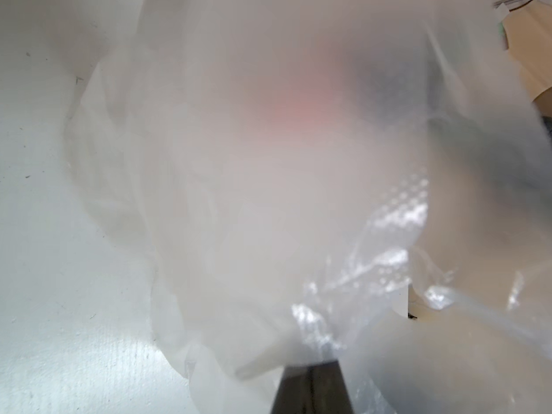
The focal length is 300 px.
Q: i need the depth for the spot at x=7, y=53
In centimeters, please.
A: 20.5 centimetres.
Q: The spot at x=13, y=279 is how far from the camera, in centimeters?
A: 21.8 centimetres.
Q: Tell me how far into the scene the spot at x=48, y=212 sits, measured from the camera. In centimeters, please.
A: 22.7 centimetres.
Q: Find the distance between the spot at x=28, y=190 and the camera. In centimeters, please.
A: 21.9 centimetres.
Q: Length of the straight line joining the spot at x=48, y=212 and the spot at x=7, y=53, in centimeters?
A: 9.8 centimetres.
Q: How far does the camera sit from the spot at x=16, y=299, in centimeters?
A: 22.0 centimetres.
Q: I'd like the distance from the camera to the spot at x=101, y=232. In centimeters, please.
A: 24.9 centimetres.
